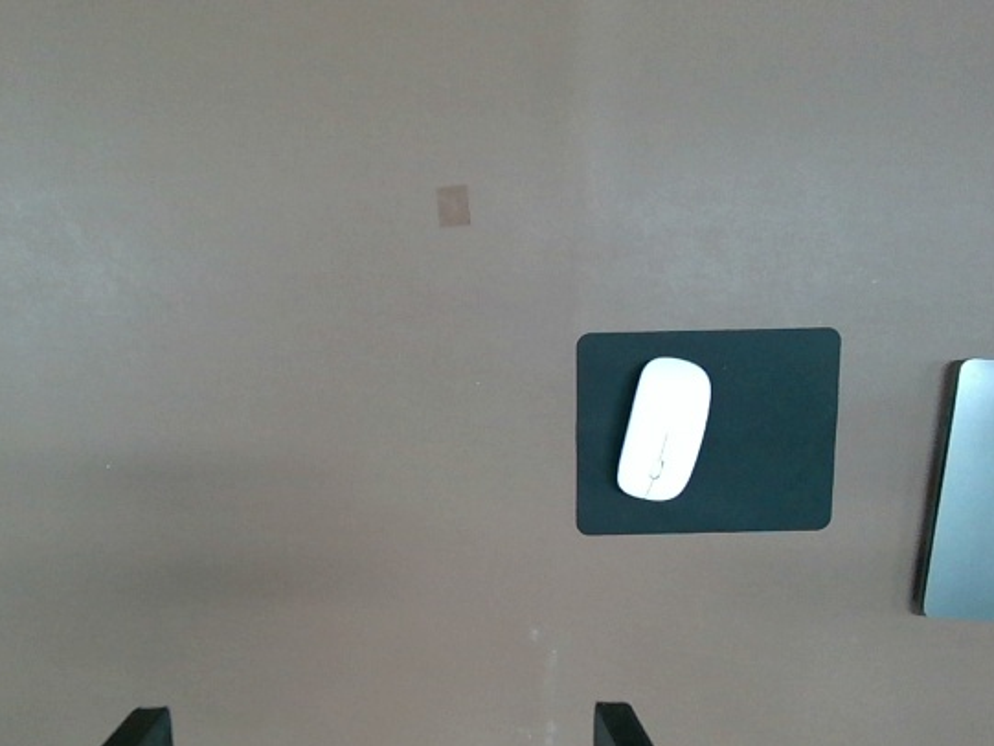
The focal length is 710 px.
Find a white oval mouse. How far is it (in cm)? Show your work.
Location: (664, 429)
Opposite edges: (647, 499), (683, 360)
Size in pixels = sqrt((683 - 647)^2 + (499 - 360)^2) = 144 px
Physical size: about 11.2 cm
Distance from the camera = focal length * physical size / size in pixels = 710 * 11.2 / 144 = 55.2 cm
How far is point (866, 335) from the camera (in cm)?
55.7
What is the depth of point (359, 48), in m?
0.531
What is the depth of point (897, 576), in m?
0.586
